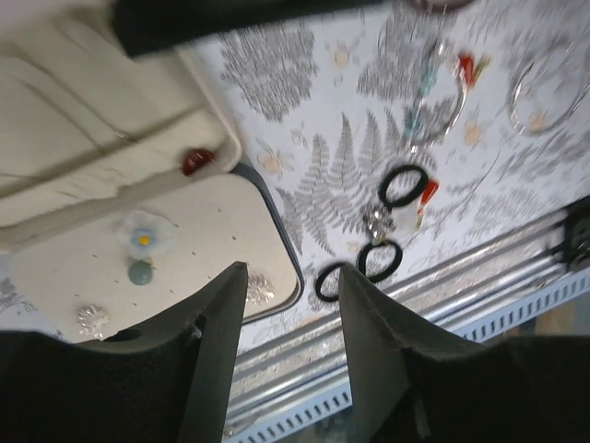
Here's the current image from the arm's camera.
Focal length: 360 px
Which of the sparkly flower @ <144, 234> or the red drop @ <197, 157> leaves more empty space between itself and the bottom of the image? -> The red drop.
Suppose you stand behind the camera facing the same way. Which shoulder, right or left, is the sparkly flower @ <144, 234> farther from? -> Right.
If the grey-blue bead @ <140, 272> slid straight toward the gripper, which way would it move across this image, right or left? -> Right.
Which side of the sparkly flower @ <144, 234> is its far side from the gripper, right or left, as the camera sees it? -> Left.
